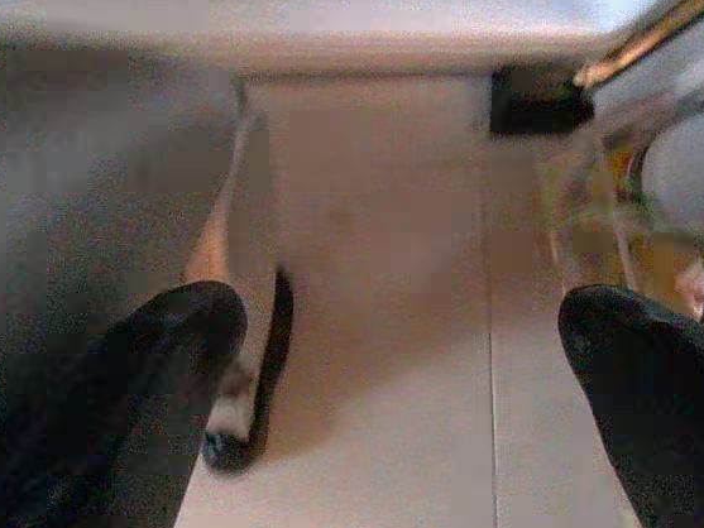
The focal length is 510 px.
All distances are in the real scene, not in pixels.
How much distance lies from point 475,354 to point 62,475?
1.660 feet

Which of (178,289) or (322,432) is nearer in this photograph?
(178,289)

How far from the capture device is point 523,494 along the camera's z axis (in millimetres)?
514

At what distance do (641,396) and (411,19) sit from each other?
360 mm

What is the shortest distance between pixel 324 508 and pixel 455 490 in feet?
0.433

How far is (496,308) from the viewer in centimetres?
52.9

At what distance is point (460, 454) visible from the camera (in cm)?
52.0

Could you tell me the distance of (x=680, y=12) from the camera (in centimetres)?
31.6

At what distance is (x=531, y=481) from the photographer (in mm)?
515

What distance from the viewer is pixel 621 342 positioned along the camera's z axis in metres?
0.081

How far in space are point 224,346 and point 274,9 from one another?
0.345 metres

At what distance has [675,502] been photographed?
70 millimetres

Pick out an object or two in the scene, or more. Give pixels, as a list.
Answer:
- door rack (587, 217)

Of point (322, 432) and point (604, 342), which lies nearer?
point (604, 342)

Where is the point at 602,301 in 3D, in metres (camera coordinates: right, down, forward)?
(0.044, 0.007, 0.088)

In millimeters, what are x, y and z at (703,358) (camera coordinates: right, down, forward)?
(47, 13, 66)

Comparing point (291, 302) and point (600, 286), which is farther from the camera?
point (291, 302)

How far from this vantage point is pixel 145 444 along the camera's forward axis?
0.063 m
